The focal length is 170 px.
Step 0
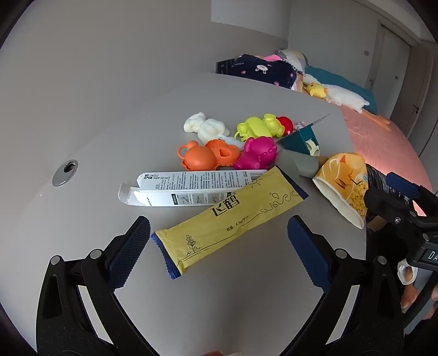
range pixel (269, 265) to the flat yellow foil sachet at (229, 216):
6 centimeters
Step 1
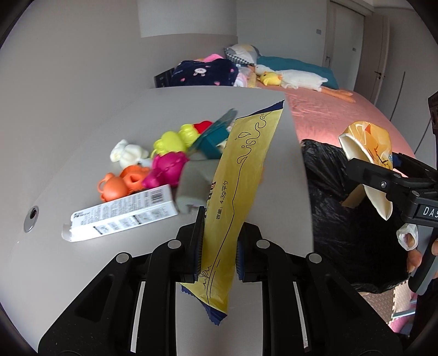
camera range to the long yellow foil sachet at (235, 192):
9 centimeters
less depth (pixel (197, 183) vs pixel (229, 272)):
pixel (229, 272)
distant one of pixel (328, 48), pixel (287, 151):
pixel (328, 48)
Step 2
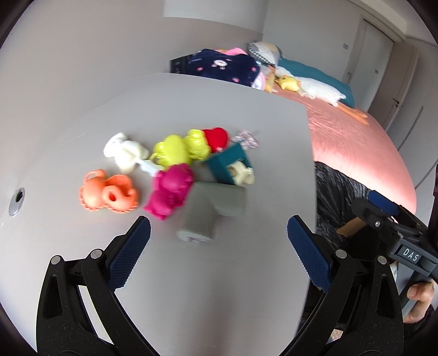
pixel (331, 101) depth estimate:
127 centimeters
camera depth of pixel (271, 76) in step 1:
132 centimeters
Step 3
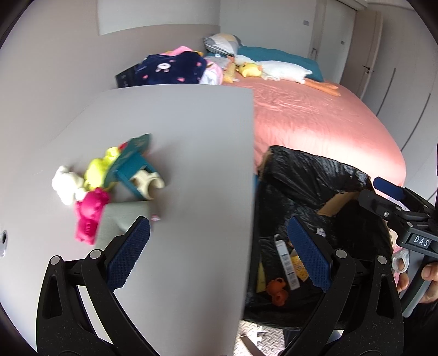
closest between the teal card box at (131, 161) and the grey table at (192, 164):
the teal card box
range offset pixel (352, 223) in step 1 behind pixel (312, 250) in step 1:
29 centimeters
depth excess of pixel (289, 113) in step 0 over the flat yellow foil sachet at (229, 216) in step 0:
21 centimeters
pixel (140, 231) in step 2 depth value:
9 centimeters
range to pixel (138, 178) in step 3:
17 centimeters
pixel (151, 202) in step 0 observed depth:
17 centimeters
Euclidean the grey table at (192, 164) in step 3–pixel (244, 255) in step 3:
13 centimeters
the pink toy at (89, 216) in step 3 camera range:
14 centimeters
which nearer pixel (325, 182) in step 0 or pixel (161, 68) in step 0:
pixel (325, 182) in step 0
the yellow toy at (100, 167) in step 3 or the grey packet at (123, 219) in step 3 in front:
the grey packet
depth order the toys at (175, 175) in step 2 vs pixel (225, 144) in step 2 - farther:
pixel (225, 144) in step 2
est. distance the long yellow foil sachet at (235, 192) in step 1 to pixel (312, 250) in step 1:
13 centimeters
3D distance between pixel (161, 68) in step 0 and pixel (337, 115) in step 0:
50 centimeters
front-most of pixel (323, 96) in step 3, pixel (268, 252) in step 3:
pixel (268, 252) in step 3
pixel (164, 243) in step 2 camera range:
15 centimeters
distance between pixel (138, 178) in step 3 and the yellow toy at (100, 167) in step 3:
7 centimeters
